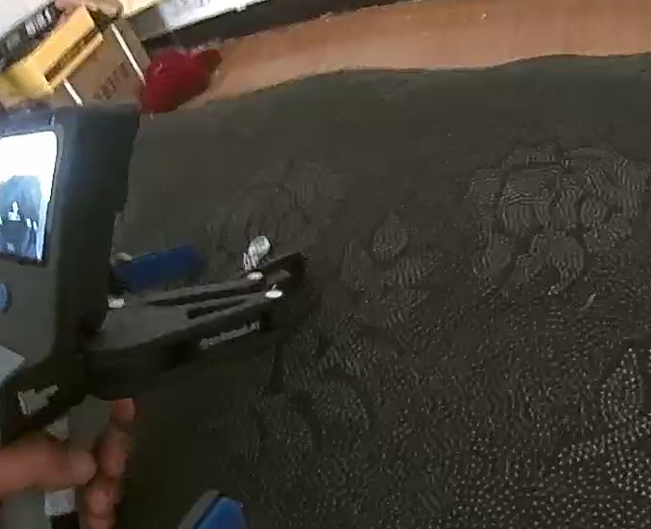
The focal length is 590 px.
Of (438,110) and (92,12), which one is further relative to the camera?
(92,12)

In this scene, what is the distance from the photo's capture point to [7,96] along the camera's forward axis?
141.2 cm

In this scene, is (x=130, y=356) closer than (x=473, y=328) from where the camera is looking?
Yes

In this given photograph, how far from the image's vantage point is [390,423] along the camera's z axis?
23.2 cm

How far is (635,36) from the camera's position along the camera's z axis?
1.066 meters

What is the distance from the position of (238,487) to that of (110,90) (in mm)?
1535

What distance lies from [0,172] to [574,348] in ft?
0.787

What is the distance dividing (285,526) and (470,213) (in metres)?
0.172

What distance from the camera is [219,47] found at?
175.8 cm

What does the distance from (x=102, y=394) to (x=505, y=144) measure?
0.783ft

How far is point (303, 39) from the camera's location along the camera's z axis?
61.32 inches

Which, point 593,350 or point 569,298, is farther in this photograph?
point 569,298

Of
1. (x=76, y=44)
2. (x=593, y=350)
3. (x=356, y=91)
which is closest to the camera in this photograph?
(x=593, y=350)

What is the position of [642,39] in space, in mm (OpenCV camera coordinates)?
(631, -498, 1049)

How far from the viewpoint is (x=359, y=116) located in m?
0.380

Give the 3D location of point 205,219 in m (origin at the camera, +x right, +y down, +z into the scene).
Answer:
(-0.078, -0.029, 0.374)

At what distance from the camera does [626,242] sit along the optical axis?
0.240 m

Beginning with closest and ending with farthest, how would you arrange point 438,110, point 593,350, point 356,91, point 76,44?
point 593,350
point 438,110
point 356,91
point 76,44

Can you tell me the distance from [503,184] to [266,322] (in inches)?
5.55

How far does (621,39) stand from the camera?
1075mm

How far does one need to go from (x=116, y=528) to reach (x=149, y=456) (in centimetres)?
4.0

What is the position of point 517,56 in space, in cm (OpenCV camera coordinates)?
(38.2, -45.2, 115.2)

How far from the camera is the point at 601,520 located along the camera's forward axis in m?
0.172
